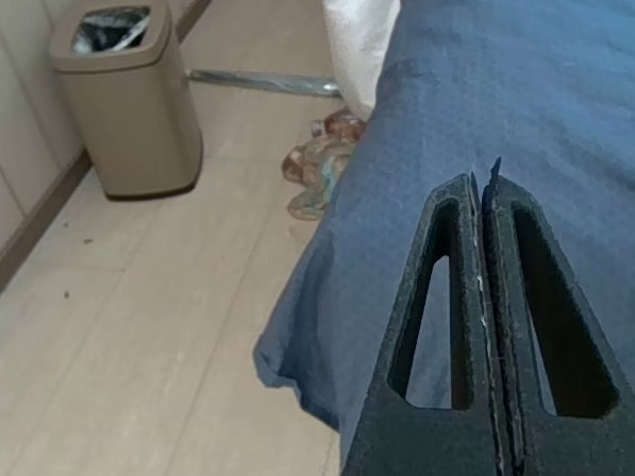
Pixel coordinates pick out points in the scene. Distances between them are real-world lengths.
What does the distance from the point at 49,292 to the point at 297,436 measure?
54.5 centimetres

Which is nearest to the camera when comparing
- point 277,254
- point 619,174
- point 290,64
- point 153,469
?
point 619,174

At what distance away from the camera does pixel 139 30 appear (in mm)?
1331

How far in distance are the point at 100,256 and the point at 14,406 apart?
0.311 m

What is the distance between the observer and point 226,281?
1287mm

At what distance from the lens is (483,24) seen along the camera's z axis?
0.495 metres

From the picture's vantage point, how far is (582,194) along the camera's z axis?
382mm

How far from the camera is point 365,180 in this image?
421 mm

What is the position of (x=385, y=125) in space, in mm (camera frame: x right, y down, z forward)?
(43, -71, 439)

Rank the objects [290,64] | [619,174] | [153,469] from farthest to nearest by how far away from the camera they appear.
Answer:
[290,64]
[153,469]
[619,174]

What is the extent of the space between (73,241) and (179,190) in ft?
0.710

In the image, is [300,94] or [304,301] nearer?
[304,301]

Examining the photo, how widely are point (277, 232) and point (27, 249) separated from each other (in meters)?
0.469

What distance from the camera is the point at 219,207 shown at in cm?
141.8

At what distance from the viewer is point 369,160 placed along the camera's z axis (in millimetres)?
427

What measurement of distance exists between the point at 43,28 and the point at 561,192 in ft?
4.102

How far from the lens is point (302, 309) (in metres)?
0.477

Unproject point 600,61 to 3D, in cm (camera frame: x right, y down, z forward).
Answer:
(19.1, -12.0, 44.7)

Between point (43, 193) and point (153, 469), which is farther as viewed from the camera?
point (43, 193)

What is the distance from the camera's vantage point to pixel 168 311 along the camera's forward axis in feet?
4.118

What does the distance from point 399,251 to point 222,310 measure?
86.8cm

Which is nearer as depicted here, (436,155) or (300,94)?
(436,155)

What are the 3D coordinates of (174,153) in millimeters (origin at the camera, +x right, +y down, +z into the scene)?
(-274, -166, 1408)
